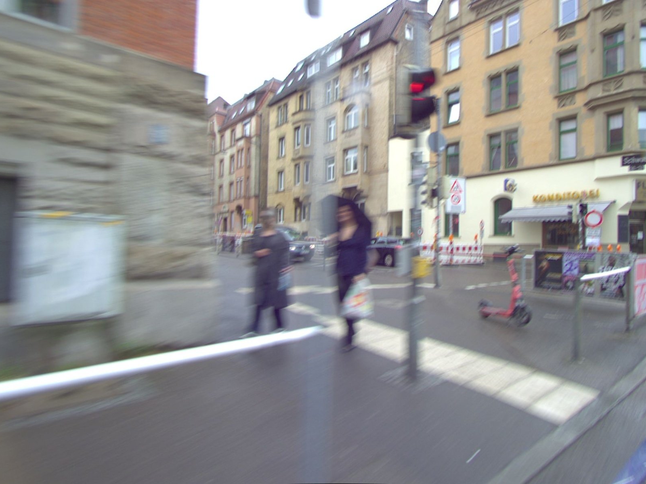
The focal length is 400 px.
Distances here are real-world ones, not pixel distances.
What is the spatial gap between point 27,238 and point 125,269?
0.94 m

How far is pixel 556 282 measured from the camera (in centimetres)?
858

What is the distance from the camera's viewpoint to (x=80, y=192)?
4.26 meters

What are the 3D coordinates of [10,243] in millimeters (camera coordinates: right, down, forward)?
(-2956, 10, 3925)

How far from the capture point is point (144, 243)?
4555mm

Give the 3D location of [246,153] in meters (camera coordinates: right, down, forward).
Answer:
(-9.03, -10.06, 47.84)

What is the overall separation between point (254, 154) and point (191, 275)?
128 feet

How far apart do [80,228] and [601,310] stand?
28.1ft

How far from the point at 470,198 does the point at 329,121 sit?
24044 mm

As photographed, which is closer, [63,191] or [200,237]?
[63,191]

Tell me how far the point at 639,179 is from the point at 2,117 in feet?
72.3

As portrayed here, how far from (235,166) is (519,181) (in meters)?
35.5

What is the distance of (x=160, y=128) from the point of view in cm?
464

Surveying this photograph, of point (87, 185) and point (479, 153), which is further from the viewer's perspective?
point (479, 153)

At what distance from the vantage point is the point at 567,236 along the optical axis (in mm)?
23095

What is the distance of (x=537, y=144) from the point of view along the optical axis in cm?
2115

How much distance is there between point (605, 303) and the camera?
26.5ft

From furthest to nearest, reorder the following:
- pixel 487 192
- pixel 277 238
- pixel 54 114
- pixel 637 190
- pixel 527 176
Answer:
1. pixel 487 192
2. pixel 527 176
3. pixel 637 190
4. pixel 277 238
5. pixel 54 114

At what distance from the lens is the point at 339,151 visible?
1973 millimetres

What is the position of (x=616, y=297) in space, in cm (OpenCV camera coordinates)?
(582, 106, 772)

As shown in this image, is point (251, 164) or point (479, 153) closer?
point (479, 153)

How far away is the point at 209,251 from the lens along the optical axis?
195 inches

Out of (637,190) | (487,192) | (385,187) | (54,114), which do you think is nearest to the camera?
(54,114)
